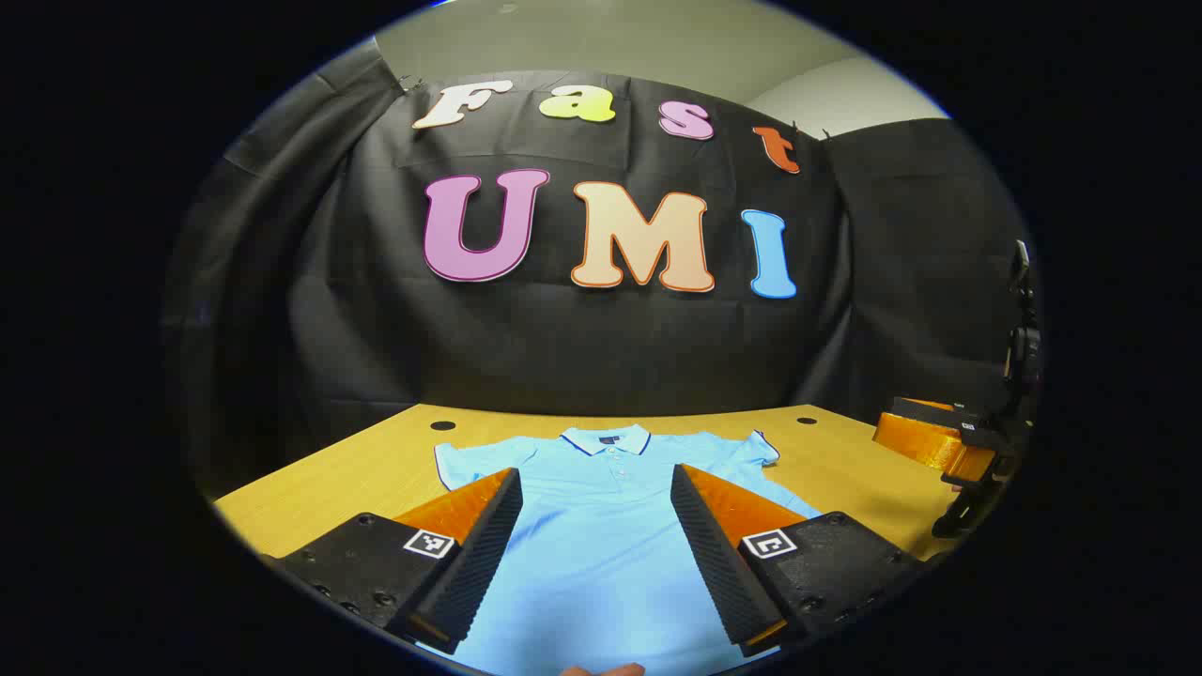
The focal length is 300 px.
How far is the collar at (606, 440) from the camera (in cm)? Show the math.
Real span ≈ 14.2 cm
Edges: (566, 441), (649, 439)
Apparent span = √((649 - 566)² + (441 - 439)²) = 83 px
Distance = focal length · real span / apparent span = 300 · 14.2 / 83 = 51.3 cm
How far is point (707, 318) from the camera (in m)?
0.673
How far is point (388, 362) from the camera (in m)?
0.620
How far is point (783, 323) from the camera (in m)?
0.684
